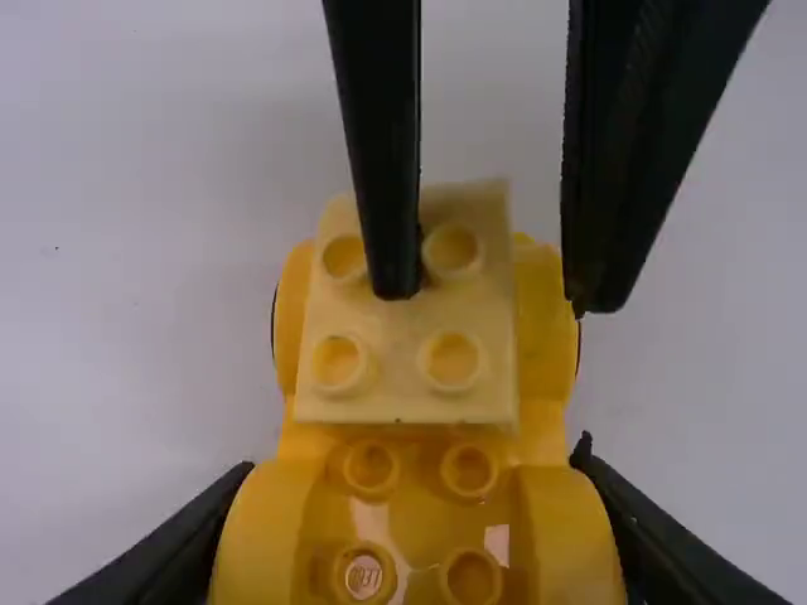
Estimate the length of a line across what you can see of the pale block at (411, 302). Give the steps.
True size ≈ 3.3 cm
Edge pixels: (305, 302), (513, 302)
Apparent size = 513 - 305 = 208 px
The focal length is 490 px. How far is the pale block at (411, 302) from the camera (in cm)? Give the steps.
Distance from the camera = focal length · true size / apparent size = 490 · 3.3 / 208 = 7.8 cm
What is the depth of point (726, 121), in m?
0.167
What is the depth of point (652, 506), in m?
0.072
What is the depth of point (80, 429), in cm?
10.9
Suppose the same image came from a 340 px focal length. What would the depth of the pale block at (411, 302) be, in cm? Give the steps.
Distance from the camera = focal length · true size / apparent size = 340 · 3.3 / 208 = 5.4 cm
